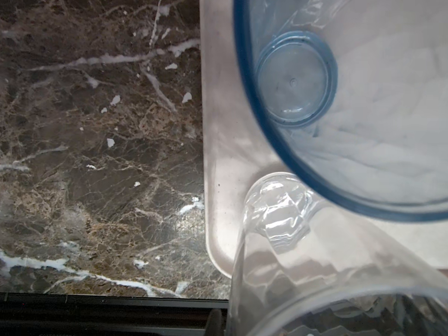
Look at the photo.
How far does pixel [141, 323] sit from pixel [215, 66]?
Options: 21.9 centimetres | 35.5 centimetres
21.9 centimetres
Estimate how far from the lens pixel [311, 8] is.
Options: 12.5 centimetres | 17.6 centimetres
17.6 centimetres
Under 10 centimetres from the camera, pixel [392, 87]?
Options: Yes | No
No
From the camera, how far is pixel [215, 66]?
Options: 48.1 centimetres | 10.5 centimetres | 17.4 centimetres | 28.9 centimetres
17.4 centimetres
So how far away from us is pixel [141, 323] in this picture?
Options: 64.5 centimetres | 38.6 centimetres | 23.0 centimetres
23.0 centimetres
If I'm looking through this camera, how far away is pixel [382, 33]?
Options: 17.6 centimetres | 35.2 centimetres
17.6 centimetres
